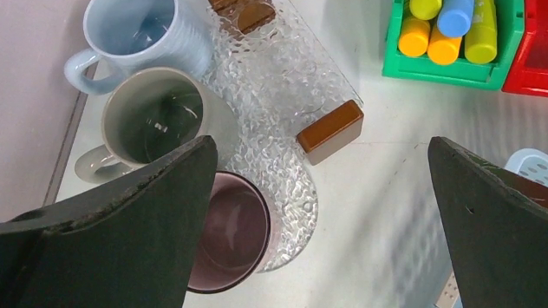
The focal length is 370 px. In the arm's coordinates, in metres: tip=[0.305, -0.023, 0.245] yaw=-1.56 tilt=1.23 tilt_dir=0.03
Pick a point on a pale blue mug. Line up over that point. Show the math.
Pale blue mug: at (145, 30)
Going straight down, the gripper lands at: (335, 202)
Error right in the image ≈ -0.211 m
Error up in the image ≈ 0.186 m
Image right, in the arm's axes = (cos(yaw), sin(yaw)) = (cos(-1.56), sin(-1.56)) = (0.011, -1.000)
Image up, in the arm's axes = (-sin(yaw), cos(yaw)) = (1.000, 0.011)
Move = error right × image right + error up × image up = -0.211 × (0.011, -1.000) + 0.186 × (1.000, 0.011) = (0.184, 0.213) m
Target = tip + move = (0.305, -0.023) + (0.184, 0.213) = (0.489, 0.190) m
Distance to move = √(0.184² + 0.213²) = 0.281 m
Already lined up (within 0.02 m)? 0.281 ≥ 0.02, so no
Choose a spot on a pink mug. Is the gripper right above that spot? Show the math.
Pink mug: at (239, 240)
Going straight down, the gripper lands at: (335, 202)
Error right in the image ≈ -0.091 m
Error up in the image ≈ -0.035 m
Image right, in the arm's axes = (cos(yaw), sin(yaw)) = (cos(-1.56), sin(-1.56)) = (0.011, -1.000)
Image up, in the arm's axes = (-sin(yaw), cos(yaw)) = (1.000, 0.011)
Move = error right × image right + error up × image up = -0.091 × (0.011, -1.000) + (-0.035) × (1.000, 0.011) = (-0.036, 0.091) m
Target = tip + move = (0.305, -0.023) + (-0.036, 0.091) = (0.269, 0.068) m
Distance to move = √((-0.036)² + 0.091²) = 0.098 m
Lined up (within 0.02 m)? 0.098 ≥ 0.02, so no
